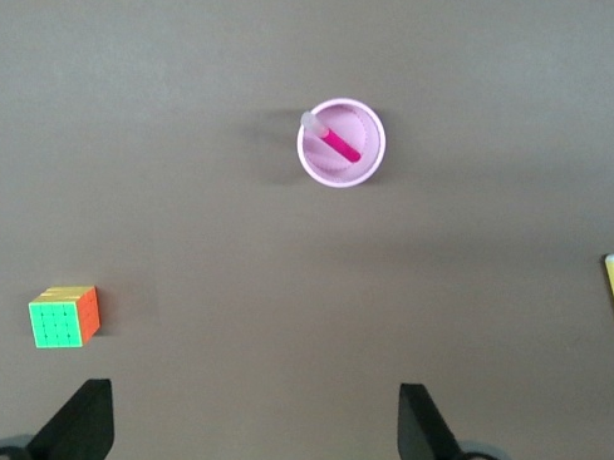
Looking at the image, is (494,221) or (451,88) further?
(494,221)

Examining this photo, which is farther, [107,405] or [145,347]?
[145,347]

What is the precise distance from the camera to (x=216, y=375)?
66.5 cm

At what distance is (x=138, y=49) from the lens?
0.56 metres

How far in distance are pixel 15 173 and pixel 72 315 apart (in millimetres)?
194

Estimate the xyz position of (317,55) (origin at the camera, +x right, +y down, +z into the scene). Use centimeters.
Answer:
(1.1, -20.5, 57.1)

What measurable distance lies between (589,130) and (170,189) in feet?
1.70

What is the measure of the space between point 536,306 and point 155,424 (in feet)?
1.80

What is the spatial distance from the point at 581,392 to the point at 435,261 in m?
0.29

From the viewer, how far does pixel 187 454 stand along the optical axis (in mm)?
694

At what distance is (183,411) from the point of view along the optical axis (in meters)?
0.68

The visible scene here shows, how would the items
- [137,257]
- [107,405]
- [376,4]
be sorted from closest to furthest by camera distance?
[107,405] → [376,4] → [137,257]

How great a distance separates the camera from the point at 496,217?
2.043 feet

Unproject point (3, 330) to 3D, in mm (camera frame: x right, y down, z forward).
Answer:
(-414, 137, 642)

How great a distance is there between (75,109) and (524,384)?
0.69 meters

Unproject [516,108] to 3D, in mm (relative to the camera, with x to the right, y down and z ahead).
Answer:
(251, -146, 591)

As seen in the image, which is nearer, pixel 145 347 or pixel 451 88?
pixel 451 88

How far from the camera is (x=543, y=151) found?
0.60m

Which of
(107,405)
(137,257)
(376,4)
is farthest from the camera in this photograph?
(137,257)

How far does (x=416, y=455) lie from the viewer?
0.13 metres

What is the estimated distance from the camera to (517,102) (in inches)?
23.18

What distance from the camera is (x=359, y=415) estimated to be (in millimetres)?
684

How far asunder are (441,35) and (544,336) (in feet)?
1.36
